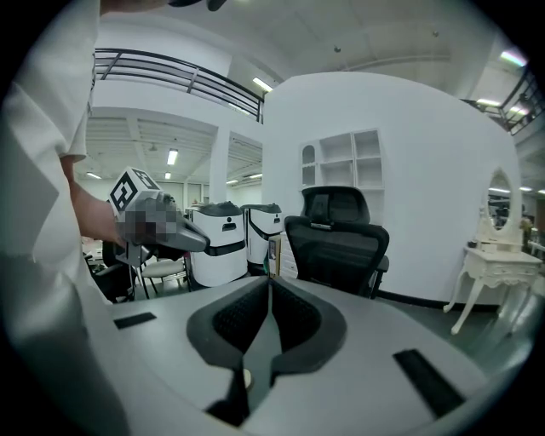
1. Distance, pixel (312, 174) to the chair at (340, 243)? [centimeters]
125.6 centimeters
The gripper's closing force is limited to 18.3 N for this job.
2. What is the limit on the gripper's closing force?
18.3 N
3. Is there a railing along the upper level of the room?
Yes, there is.
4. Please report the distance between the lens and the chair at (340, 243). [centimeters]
50.8 centimeters
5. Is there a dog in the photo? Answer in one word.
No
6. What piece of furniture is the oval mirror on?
The oval mirror is on a white dressing table with curved legs.
